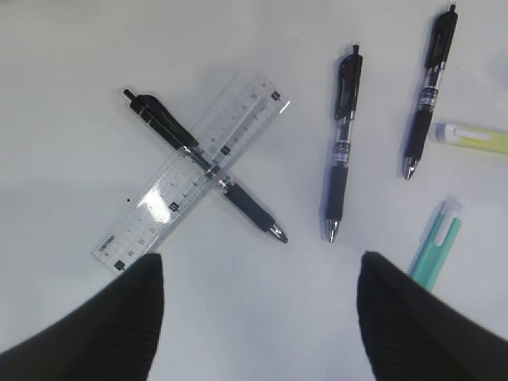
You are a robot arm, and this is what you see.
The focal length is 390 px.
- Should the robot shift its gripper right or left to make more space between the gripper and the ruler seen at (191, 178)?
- right
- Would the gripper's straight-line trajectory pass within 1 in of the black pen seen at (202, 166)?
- no
